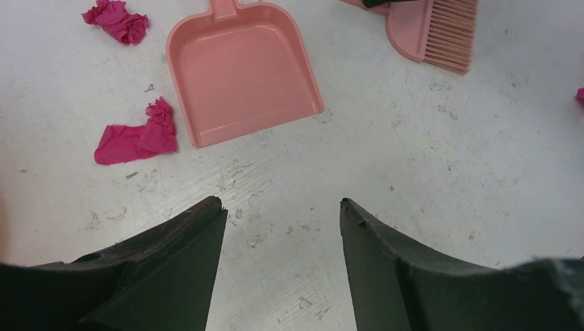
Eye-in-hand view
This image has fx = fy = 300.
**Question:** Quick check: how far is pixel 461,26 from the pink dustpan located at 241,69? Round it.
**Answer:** Looks like 29 cm.

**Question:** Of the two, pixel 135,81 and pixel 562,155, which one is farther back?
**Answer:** Pixel 562,155, by depth.

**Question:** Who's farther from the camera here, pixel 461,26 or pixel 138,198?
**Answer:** It's pixel 461,26.

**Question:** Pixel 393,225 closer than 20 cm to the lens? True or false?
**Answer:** false

